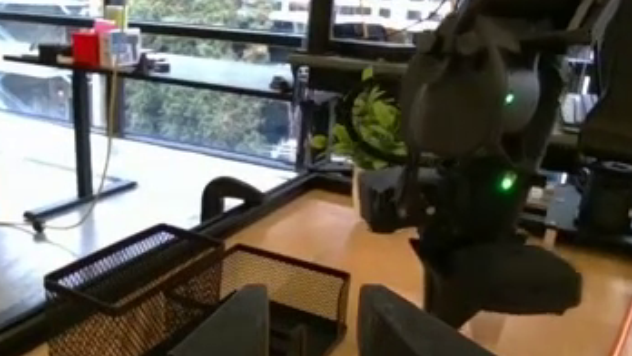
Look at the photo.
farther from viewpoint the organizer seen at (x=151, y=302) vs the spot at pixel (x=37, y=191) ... spot at pixel (x=37, y=191)
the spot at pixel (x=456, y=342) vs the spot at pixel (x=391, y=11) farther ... spot at pixel (x=391, y=11)
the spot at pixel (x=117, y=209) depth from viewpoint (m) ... 2.95
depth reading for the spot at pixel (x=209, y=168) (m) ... 3.59
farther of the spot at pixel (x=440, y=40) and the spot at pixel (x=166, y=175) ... spot at pixel (x=166, y=175)
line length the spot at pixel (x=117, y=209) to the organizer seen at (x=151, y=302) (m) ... 2.76
